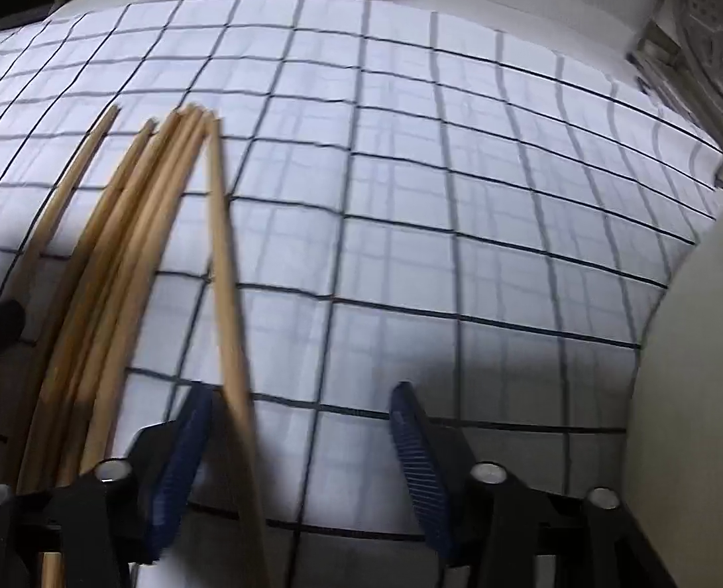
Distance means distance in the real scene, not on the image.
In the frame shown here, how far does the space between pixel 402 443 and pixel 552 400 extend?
0.068m

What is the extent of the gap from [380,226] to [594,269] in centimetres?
10.8

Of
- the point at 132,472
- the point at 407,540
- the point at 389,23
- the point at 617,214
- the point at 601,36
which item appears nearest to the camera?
the point at 132,472

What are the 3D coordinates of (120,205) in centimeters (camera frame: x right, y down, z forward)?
(-10.0, -3.8, 14.6)

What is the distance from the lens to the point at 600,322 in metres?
0.161

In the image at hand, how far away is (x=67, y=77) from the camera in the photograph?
0.634ft

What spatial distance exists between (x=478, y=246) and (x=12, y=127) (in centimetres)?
27.7

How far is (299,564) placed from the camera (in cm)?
10.1

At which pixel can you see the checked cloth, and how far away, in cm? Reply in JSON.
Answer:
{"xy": [429, 179], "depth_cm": 18.2}

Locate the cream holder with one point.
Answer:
[708,378]

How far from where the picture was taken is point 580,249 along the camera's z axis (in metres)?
0.179

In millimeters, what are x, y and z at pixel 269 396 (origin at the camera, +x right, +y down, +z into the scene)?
(-29, 33, 125)

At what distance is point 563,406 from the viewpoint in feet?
0.457

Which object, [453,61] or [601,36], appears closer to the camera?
[453,61]

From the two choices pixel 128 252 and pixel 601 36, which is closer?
pixel 128 252

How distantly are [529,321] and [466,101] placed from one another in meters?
0.142

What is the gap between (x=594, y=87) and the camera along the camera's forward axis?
23.9cm

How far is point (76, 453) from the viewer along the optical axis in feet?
0.329

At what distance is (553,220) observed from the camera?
184 mm
